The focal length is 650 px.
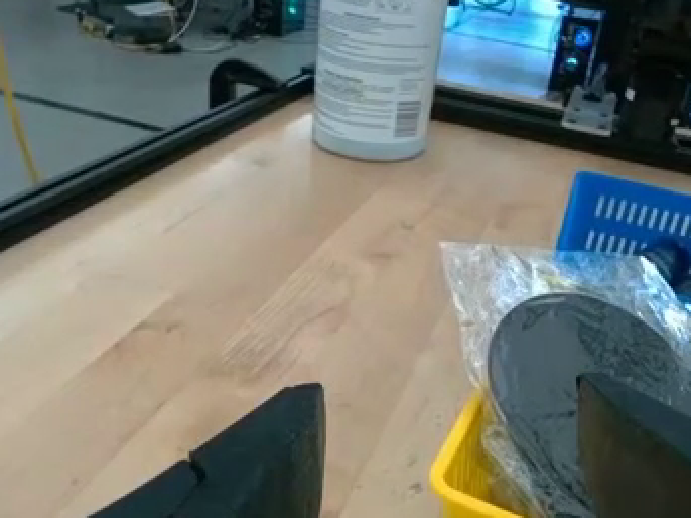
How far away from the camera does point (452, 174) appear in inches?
22.41

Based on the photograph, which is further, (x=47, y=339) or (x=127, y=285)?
(x=127, y=285)

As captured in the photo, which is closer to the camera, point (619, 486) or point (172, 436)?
point (619, 486)

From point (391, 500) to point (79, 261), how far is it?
24.4cm

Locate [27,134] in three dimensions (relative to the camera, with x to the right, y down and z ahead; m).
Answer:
(-1.332, -0.522, 2.840)

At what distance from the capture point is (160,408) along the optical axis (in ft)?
0.96

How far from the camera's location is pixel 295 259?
41.6cm

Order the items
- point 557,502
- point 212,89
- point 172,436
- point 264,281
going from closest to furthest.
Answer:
point 557,502 → point 172,436 → point 264,281 → point 212,89

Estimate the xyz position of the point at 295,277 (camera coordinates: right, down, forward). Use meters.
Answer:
(-0.030, 0.011, 0.399)

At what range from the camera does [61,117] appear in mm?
3042

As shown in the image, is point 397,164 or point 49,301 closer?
point 49,301

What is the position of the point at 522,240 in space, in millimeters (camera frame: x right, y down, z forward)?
(129, -13, 466)

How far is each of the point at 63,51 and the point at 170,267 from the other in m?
4.07

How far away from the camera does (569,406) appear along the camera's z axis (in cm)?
21.4

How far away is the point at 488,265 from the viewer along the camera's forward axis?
253mm

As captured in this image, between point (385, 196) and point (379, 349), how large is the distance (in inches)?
7.79

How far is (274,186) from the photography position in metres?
0.51

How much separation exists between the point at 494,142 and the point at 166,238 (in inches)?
14.28

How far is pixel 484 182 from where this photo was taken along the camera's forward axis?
55.7 centimetres

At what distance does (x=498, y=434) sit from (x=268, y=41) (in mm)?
4678

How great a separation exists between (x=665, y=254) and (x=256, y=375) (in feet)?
0.86

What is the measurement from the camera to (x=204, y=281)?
0.39m

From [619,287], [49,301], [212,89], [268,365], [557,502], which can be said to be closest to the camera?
[557,502]
